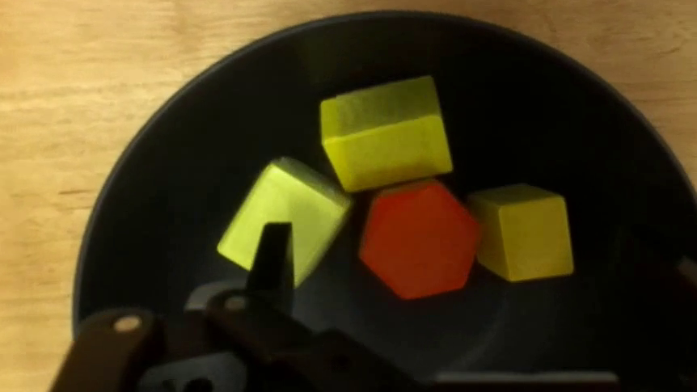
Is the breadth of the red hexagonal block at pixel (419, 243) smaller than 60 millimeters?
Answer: Yes.
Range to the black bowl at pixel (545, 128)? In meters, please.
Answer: 0.183 meters or so.
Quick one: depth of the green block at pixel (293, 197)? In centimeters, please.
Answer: It's 18.3 centimeters away.
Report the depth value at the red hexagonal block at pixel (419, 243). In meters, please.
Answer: About 0.183 meters.
